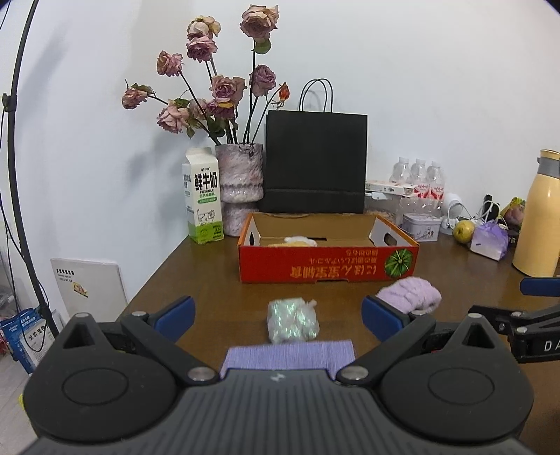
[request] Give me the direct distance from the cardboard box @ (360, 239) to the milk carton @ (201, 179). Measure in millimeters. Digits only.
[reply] 424
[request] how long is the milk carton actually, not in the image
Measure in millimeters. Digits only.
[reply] 232
